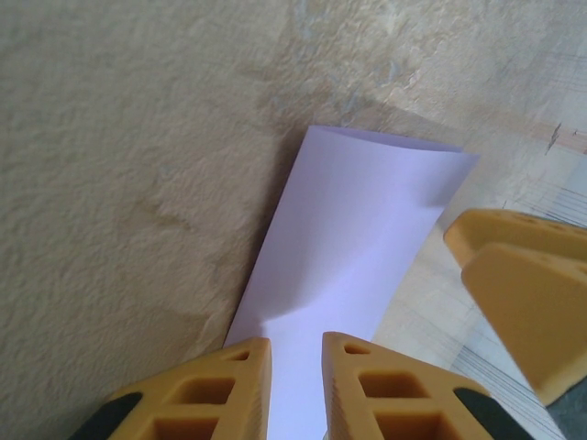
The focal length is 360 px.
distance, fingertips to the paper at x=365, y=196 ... 1.7 inches
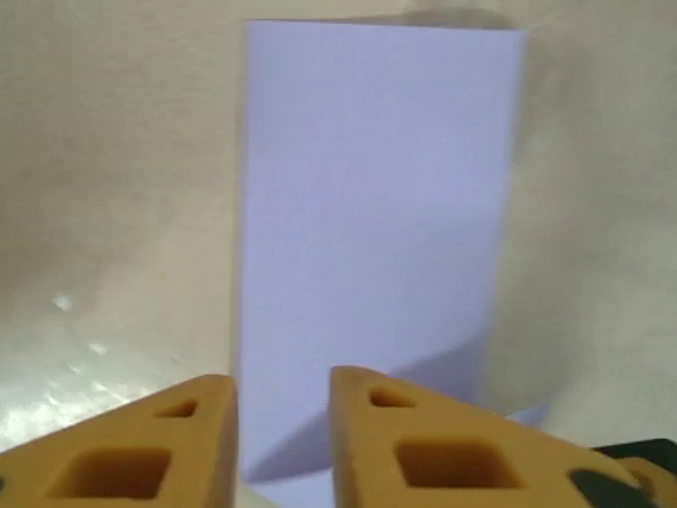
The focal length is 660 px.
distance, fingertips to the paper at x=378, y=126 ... 3.0 inches
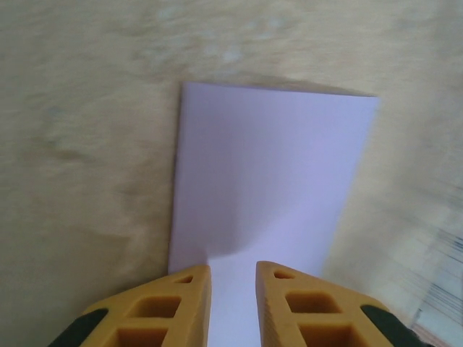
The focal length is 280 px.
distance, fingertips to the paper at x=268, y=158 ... 1.6 inches
